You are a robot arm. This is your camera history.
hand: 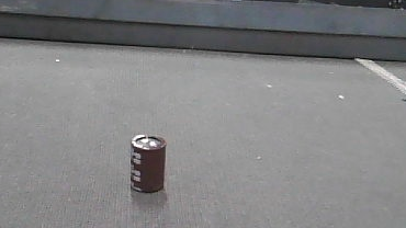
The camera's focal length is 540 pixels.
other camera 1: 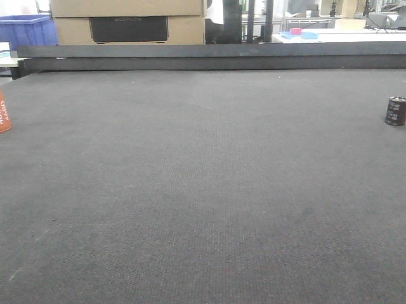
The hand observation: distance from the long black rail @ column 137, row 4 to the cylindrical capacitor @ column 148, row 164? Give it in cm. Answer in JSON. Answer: {"estimate_cm": 50}
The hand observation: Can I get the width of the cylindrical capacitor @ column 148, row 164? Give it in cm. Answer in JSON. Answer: {"estimate_cm": 3}
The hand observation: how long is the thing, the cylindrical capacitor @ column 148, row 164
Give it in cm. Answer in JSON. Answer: {"estimate_cm": 5}
